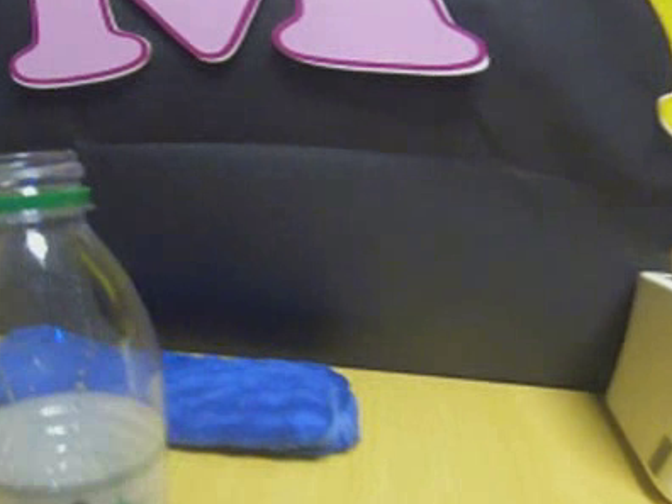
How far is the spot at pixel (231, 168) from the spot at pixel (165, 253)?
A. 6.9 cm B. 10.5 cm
B.
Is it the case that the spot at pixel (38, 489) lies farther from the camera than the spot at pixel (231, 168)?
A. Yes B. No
B.
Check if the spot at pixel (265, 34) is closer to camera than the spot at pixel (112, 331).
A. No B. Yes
A.
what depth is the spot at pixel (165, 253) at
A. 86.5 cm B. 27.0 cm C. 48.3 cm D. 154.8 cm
C.
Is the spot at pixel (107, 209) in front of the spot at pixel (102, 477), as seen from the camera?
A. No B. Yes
A.
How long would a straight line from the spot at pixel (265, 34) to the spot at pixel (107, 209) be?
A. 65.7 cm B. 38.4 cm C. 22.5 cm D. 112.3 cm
C.
